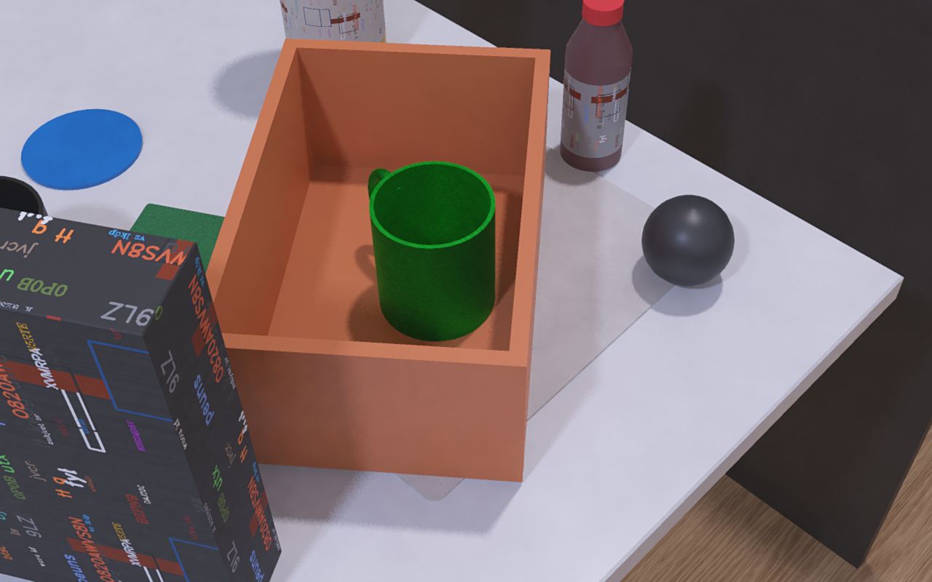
1. Give me the depth of the bottle at <595, 88>. Measure in centimetres. Tell me briefly.
It's roughly 86.7 centimetres from the lens.
2. Checking: how far is pixel <866, 208> from my camera right now? Measure in centimetres. Tell me briefly.
119.6 centimetres, roughly.
3. Depth to pixel <426, 337>, please. Measure in centimetres. Tell me briefly.
80.6 centimetres or so.
4. Estimate the distance from the camera to the ball at <688, 240>. Measure in centimetres. Tell me briefly.
Roughly 79.6 centimetres.
